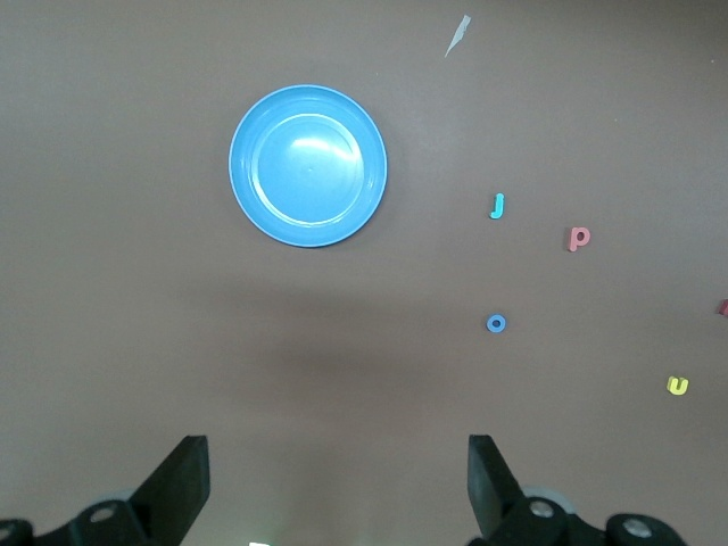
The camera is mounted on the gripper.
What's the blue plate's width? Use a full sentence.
The real width of the blue plate is roughly 19.6 centimetres.
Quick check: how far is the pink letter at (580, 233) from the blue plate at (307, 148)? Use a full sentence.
A straight line from the pink letter at (580, 233) to the blue plate at (307, 148) would be 37.7 centimetres long.
